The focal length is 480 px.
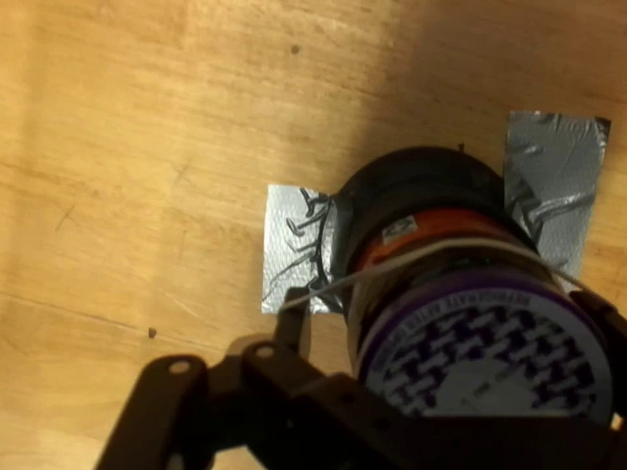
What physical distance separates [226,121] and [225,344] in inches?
4.82

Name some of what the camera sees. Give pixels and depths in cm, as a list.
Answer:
- jar (480, 327): 11.4 cm

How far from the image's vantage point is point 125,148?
9.85 inches

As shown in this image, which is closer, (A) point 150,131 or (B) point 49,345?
(A) point 150,131

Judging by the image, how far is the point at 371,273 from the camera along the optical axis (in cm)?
15.4

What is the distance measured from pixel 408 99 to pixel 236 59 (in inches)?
3.35

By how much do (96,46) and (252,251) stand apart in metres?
0.12

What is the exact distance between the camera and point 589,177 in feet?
0.76

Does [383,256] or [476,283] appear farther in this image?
[383,256]

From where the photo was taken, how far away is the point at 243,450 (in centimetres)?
29.2

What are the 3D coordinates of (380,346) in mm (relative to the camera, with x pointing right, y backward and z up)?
(17, -118, -28)

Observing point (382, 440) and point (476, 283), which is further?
point (476, 283)

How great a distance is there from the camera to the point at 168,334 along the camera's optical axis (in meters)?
0.28

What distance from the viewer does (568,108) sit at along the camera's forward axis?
224 millimetres

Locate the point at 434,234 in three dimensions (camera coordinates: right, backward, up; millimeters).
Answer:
(39, -152, 0)

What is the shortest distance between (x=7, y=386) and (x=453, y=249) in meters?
0.28

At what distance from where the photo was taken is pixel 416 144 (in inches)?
9.27

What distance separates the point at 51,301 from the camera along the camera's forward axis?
276mm
